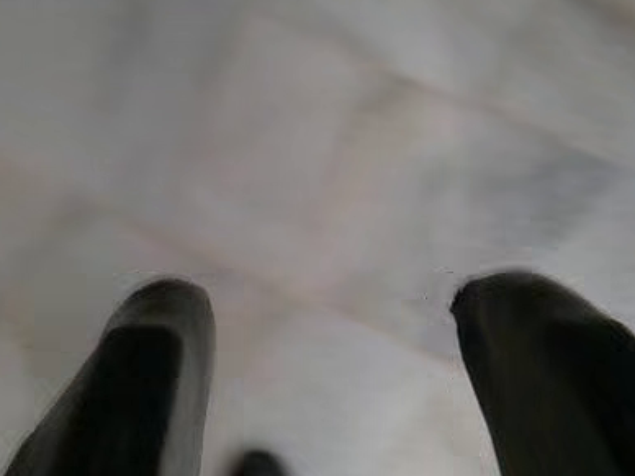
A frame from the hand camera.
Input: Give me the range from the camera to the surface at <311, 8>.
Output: around 80.9 centimeters
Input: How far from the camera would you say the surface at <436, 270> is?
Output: around 69.5 centimeters
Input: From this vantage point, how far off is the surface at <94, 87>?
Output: around 79.3 centimeters
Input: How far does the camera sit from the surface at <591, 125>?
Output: around 79.3 centimeters
